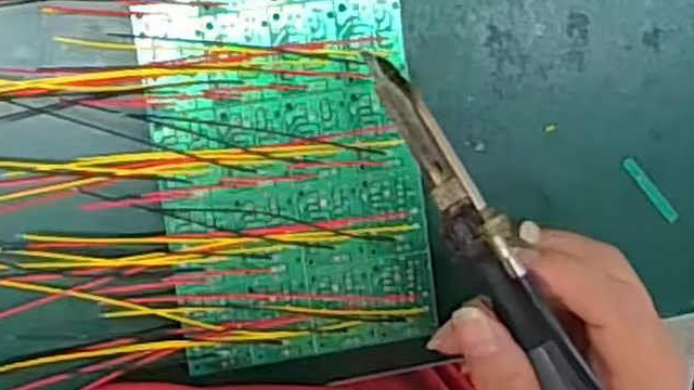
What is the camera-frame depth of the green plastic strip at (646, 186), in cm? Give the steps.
Edge pixels: (624, 158), (675, 222)
Actual size across the view ≈ 3.6 cm
Size in the image = √((675 − 624)² + (222 − 158)²) = 82 px
Focal length ≈ 850 px
Depth = focal length × actual size ÷ size in the image = 850 × 3.6 ÷ 82 = 37.3 cm
